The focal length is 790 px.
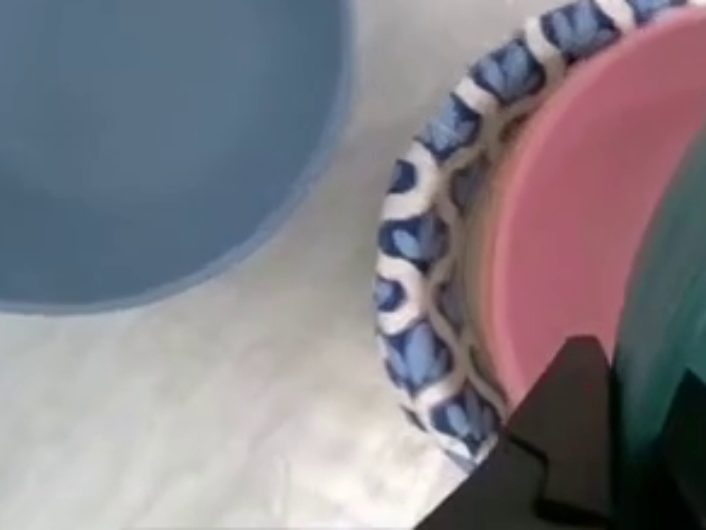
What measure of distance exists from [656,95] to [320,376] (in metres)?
0.149

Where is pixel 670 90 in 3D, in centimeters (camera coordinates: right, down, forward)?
(9.6, -5.3, 22.4)

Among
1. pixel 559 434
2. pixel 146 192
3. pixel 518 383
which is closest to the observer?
pixel 559 434

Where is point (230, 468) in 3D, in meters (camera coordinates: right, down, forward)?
(-0.040, 0.070, 0.287)

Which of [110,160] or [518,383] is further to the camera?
[110,160]

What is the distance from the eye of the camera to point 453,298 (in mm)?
244

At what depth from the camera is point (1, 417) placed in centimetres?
28.2

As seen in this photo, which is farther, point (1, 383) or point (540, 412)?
point (1, 383)

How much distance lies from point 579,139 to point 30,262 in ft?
0.492

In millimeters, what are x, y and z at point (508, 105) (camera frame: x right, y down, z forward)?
(49, -50, 242)

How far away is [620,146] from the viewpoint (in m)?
0.227

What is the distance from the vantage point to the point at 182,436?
0.286 meters

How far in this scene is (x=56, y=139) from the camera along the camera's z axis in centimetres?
26.5

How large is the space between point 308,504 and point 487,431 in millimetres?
84

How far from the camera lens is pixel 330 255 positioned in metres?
0.285

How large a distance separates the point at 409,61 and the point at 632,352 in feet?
0.713

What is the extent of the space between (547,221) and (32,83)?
16.6 centimetres

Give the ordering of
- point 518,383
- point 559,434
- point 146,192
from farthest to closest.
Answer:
point 146,192, point 518,383, point 559,434

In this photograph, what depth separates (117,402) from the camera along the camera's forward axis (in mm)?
284

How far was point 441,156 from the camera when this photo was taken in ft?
0.778

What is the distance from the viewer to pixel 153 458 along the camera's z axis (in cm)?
28.5

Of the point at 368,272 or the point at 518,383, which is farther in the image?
the point at 368,272

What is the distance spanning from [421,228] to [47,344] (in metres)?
0.132
